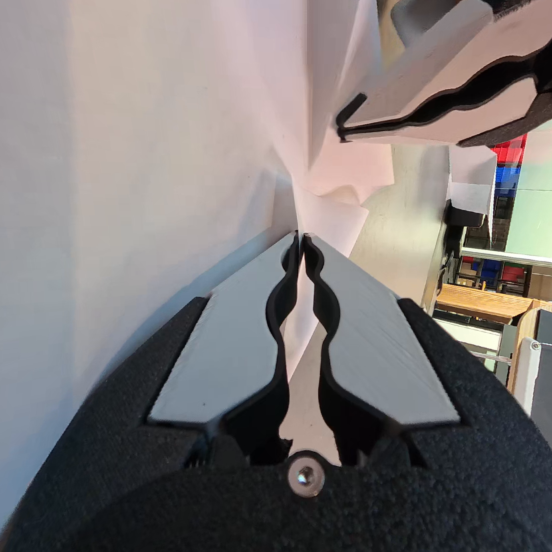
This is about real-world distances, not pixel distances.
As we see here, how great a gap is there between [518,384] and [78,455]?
54.8 centimetres

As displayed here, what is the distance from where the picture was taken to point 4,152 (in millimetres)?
66

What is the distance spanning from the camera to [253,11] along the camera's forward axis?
108 mm

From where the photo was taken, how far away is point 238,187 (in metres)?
0.118

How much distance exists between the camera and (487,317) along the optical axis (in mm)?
2397

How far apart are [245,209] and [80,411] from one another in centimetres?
8.0

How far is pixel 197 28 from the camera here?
0.305 feet

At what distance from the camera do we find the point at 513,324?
63.12 inches

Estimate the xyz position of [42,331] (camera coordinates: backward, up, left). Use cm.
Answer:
(-7.8, -1.2, 5.2)

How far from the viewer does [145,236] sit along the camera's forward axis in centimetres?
9.3

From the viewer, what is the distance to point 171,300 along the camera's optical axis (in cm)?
10.4

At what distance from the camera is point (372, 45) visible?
0.164 meters

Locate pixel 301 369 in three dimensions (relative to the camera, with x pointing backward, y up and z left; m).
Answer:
(-0.190, -0.055, -0.016)

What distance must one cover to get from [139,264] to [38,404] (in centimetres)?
3.9

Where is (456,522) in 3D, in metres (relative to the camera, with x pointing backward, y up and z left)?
(-0.045, -0.036, -0.026)

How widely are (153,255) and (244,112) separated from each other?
0.197 ft
